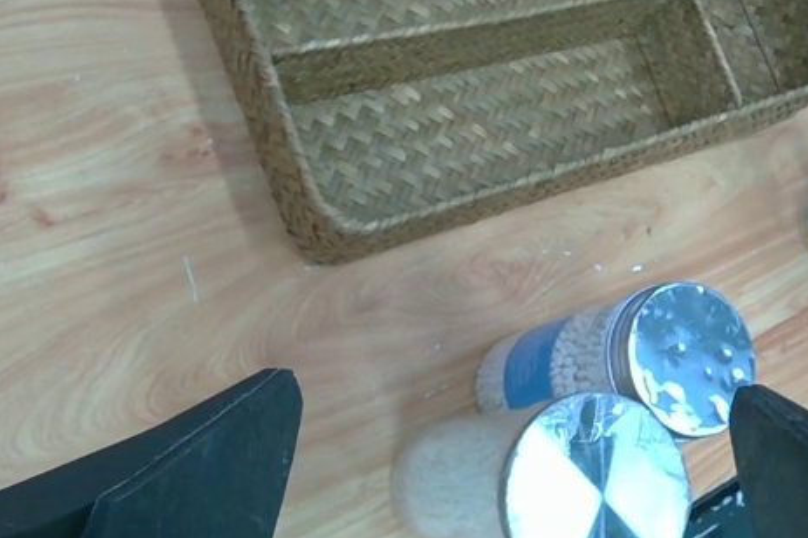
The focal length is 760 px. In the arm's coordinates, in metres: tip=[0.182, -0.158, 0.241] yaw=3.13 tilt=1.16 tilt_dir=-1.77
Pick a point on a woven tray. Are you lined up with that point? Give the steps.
Woven tray: at (503, 32)
Where the gripper would land if lowered straight down: (322, 444)
Offset right in the image ≈ 0.069 m
Offset up in the image ≈ 0.214 m
Image right, in the arm's axes = (cos(yaw), sin(yaw)) = (cos(3.13), sin(3.13)) = (-1.000, 0.012)
Image up, in the arm's axes = (-sin(yaw), cos(yaw)) = (-0.012, -1.000)
Move = offset right × image right + offset up × image up = 0.069 × (-1.000, 0.012) + 0.214 × (-0.012, -1.000) = (-0.072, -0.213) m
Goal = tip + move = (0.182, -0.158) + (-0.072, -0.213) = (0.110, -0.371) m
Distance to move = √((-0.072)² + (-0.213)²) = 0.225 m
Lined up (within 0.02 m)? 0.225 ≥ 0.02, so no
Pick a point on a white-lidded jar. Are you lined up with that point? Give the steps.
White-lidded jar: at (657, 346)
Where the gripper would land if lowered straight down: (322, 444)
Offset right in the image ≈ 0.091 m
Offset up in the image ≈ 0.031 m
Image right, in the arm's axes = (cos(yaw), sin(yaw)) = (cos(3.13), sin(3.13)) = (-1.000, 0.012)
Image up, in the arm's axes = (-sin(yaw), cos(yaw)) = (-0.012, -1.000)
Move = offset right × image right + offset up × image up = 0.091 × (-1.000, 0.012) + 0.031 × (-0.012, -1.000) = (-0.091, -0.030) m
Goal = tip + move = (0.182, -0.158) + (-0.091, -0.030) = (0.091, -0.188) m
Distance to move = √((-0.091)² + (-0.030)²) = 0.096 m
Lined up (within 0.02 m)? 0.096 ≥ 0.02, so no
